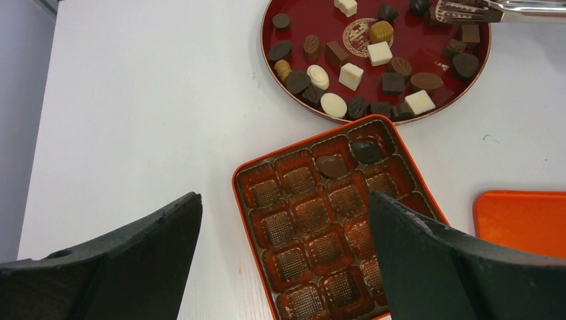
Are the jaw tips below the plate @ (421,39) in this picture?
yes
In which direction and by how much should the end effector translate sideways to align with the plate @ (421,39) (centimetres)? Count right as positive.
+18.9
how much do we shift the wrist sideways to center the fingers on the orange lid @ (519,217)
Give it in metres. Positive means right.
+0.254
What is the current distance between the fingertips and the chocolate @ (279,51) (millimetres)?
303
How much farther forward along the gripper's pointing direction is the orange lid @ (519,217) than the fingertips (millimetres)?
68
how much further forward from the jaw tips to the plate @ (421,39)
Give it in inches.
11.8
